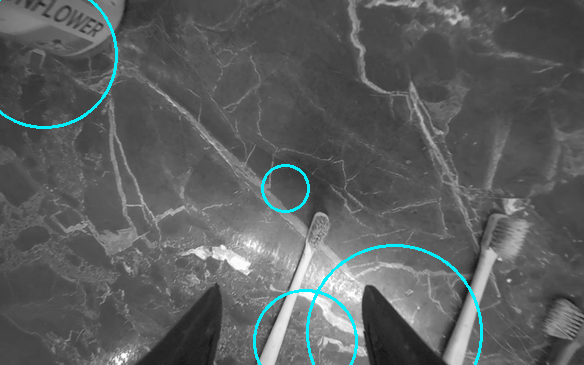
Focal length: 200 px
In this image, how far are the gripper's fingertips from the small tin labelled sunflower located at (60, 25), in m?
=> 0.182 meters
